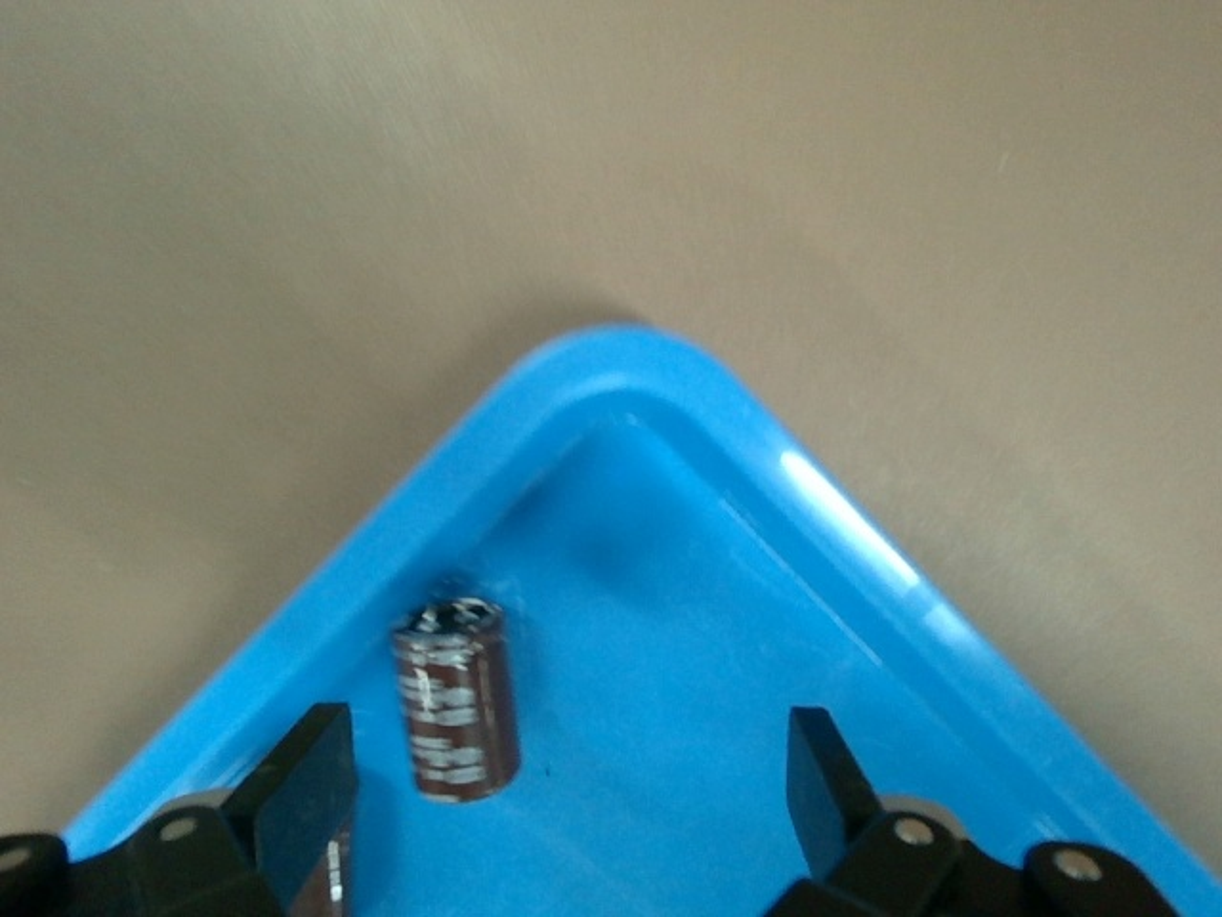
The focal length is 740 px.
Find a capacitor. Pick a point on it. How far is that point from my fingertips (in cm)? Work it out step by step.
Where the fingertips would meet: pixel (570, 746), depth ≈ 16.4 cm
Capacitor: pixel (455, 692), depth ≈ 17.5 cm
Forward = object depth − fingertip depth = 17.5 − 16.4 = 1.1 cm
Right of the fingertips ≈ -2.8 cm
Down from the fingertips ≈ -0.9 cm
Straight-line distance = √(forward² + right² + down²) = √(1.1² + (-2.8)² + (-0.9)²) = 3.1 cm
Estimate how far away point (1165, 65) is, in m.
0.185
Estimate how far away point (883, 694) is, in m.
0.213
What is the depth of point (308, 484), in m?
0.206
